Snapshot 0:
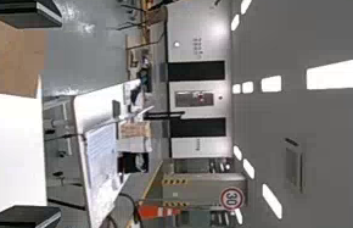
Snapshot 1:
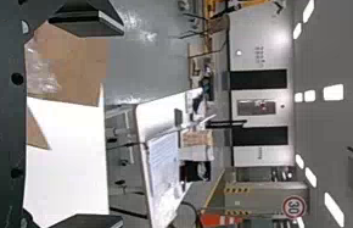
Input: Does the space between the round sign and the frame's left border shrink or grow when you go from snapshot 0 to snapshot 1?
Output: Grow
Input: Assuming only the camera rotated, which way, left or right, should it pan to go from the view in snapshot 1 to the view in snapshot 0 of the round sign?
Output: Right
